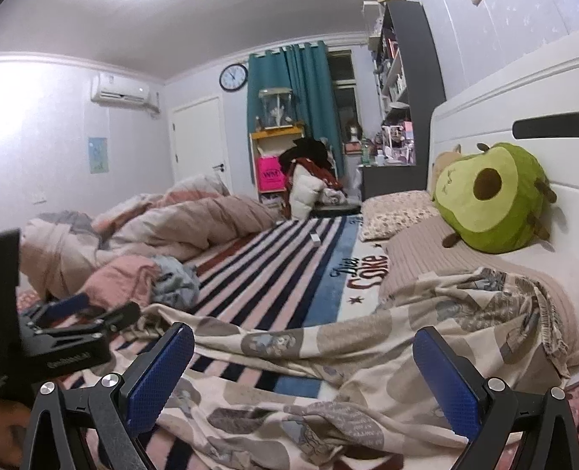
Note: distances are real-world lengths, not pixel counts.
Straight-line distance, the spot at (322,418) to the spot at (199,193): one hundred ten centimetres.
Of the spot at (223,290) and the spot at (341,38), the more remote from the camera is the spot at (341,38).
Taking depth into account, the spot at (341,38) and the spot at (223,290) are three hundred twenty-seven centimetres apart.
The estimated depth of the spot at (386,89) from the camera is two hundred twelve centimetres.
